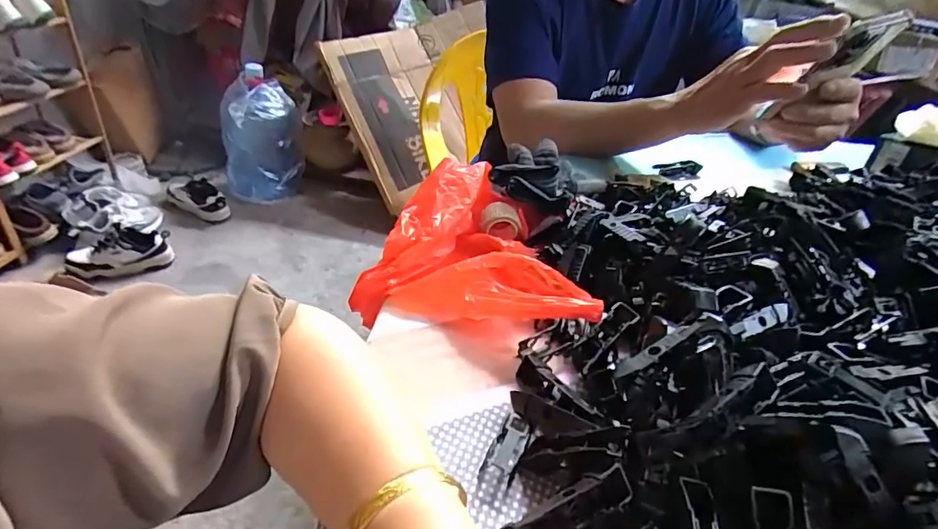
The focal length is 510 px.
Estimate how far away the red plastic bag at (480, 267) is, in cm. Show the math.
Opposite edges: (350, 309), (601, 301)
Actual size ≈ 21.1 cm
Apparent size = √((601 - 350)² + (309 - 301)²) = 251 px
Distance from the camera = focal length · actual size / apparent size = 510 · 21.1 / 251 = 42.9 cm
